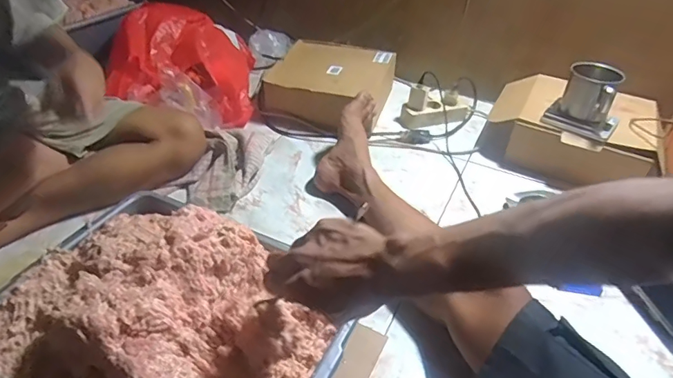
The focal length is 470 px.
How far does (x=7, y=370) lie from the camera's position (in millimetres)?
486

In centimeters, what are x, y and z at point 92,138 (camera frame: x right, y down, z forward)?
(-43.7, -9.0, 84.1)

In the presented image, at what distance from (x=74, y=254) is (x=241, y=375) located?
0.291 m

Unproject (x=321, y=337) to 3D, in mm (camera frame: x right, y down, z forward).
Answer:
(-17, 168, 532)

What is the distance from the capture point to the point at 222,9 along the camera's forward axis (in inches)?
55.78

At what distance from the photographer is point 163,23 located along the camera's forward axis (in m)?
1.099

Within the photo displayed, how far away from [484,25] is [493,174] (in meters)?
0.392

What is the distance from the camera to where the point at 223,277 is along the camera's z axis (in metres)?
0.531

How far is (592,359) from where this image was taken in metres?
0.497

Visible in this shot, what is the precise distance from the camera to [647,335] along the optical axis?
2.256 ft

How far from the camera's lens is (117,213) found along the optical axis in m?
0.656

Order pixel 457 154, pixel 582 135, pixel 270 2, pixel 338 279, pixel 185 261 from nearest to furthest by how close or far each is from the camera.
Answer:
pixel 338 279 → pixel 185 261 → pixel 582 135 → pixel 457 154 → pixel 270 2

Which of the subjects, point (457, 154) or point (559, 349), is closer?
point (559, 349)

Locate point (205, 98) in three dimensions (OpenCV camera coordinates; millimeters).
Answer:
(-291, -202, 1045)

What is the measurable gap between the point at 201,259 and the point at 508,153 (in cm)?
71.7

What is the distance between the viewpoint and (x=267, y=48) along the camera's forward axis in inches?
50.70

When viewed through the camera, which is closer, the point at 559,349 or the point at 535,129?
the point at 559,349

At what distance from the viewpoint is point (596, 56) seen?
1.232 metres

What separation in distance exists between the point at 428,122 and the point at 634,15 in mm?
553

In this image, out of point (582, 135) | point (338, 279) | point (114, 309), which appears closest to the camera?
point (338, 279)

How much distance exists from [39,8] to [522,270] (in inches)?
33.88

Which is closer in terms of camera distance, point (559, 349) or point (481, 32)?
point (559, 349)

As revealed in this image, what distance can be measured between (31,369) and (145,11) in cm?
88.4
